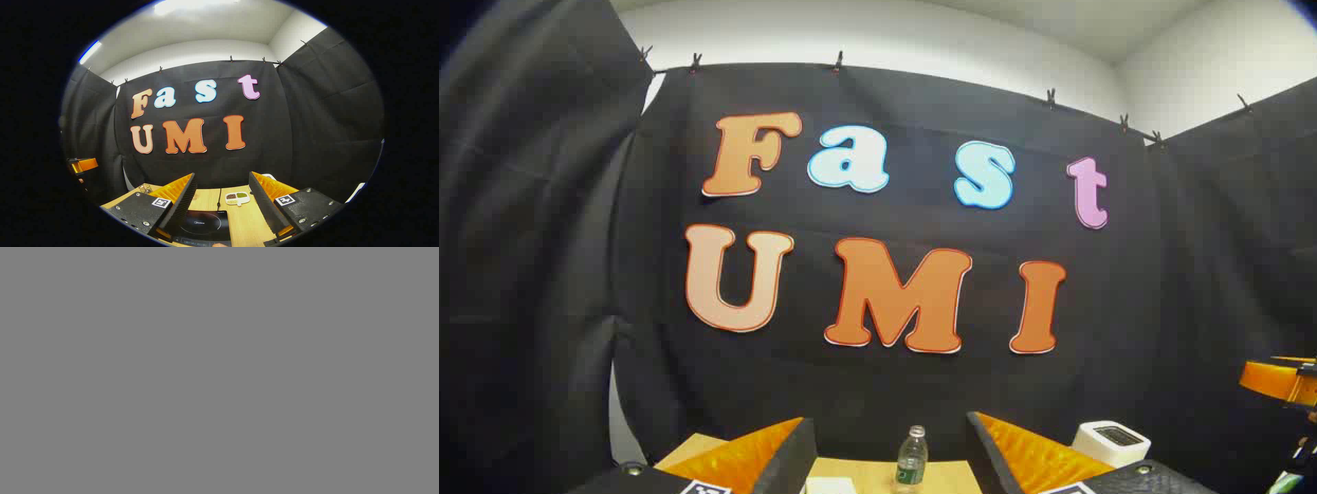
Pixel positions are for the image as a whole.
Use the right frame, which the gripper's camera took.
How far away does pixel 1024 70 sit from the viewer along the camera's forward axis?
1277mm

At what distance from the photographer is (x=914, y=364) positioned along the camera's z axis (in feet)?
2.706

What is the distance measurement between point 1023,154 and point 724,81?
950mm

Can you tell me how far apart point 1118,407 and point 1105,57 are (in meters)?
2.007

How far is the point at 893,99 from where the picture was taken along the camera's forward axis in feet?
2.856

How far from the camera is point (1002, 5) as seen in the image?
126.0 cm

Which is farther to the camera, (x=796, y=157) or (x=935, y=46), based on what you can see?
(x=935, y=46)

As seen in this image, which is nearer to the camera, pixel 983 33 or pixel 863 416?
pixel 863 416

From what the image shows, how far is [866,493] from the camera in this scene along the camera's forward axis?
555 mm

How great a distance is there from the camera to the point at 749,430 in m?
0.813

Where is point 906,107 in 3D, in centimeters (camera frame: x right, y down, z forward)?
(7.8, -44.4, 87.0)

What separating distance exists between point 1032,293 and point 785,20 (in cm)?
168.8

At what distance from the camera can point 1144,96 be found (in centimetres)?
116.4

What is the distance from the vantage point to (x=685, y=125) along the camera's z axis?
86.9 cm

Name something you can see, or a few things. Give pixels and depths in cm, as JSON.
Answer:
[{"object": "white wall", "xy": [868, 25], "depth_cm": 127.0}]

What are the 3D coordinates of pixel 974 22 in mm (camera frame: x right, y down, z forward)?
(475, -1298, 1306)

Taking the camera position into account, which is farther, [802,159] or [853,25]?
[853,25]

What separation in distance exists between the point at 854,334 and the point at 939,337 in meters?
0.217
